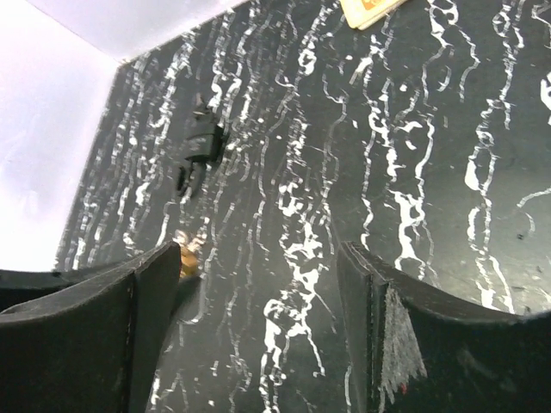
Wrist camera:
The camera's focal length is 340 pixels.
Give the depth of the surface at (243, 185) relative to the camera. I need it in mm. About 438 mm
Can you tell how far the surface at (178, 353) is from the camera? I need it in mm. About 412 mm
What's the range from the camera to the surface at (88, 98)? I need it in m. About 0.781 m
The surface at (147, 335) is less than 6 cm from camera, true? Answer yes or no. No
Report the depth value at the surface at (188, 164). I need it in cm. About 52.4 cm
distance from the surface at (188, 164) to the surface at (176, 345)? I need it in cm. About 26.1 cm
